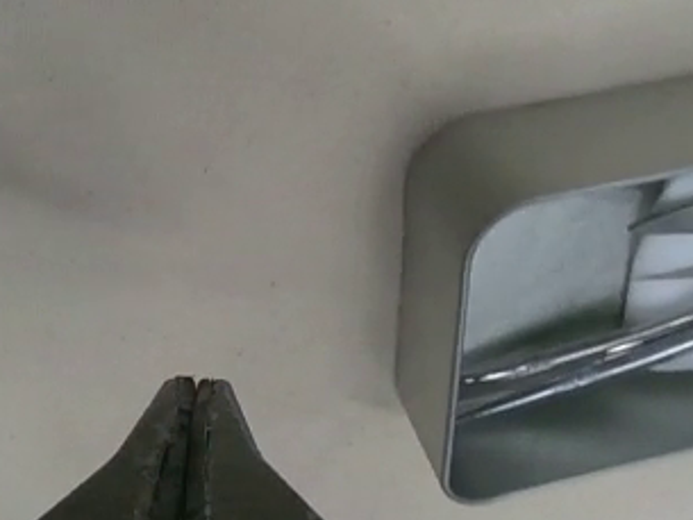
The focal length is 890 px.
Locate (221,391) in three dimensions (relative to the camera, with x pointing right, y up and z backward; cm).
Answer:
(-2.0, -2.0, -13.7)

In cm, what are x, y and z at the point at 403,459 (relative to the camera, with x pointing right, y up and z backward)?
(1.5, -5.4, -24.3)

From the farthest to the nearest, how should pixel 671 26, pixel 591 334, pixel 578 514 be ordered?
pixel 578 514 > pixel 591 334 > pixel 671 26

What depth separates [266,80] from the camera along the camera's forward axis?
0.527ft

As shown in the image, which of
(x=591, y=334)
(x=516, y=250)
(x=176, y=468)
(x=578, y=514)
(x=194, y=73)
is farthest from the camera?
(x=578, y=514)

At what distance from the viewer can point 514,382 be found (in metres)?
0.228

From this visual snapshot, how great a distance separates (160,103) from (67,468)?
0.329ft

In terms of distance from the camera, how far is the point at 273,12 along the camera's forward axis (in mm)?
153

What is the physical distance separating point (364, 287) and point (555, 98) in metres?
0.057

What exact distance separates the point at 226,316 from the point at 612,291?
3.78 inches

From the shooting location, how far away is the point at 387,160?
17.9 cm

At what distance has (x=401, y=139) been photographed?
0.177 m

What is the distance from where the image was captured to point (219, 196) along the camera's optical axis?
173 millimetres

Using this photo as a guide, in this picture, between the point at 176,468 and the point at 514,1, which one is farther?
the point at 514,1

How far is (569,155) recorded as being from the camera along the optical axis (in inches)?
6.48

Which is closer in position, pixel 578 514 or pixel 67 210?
pixel 67 210

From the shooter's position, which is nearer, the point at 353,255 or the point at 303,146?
the point at 303,146

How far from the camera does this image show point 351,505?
249 mm

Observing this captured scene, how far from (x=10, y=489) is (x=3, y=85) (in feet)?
0.356

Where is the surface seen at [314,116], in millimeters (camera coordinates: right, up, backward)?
(-6, 27, -168)

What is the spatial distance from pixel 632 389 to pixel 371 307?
0.249 ft

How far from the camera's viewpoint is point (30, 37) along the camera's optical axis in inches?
5.59

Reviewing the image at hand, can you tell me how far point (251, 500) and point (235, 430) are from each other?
25 millimetres
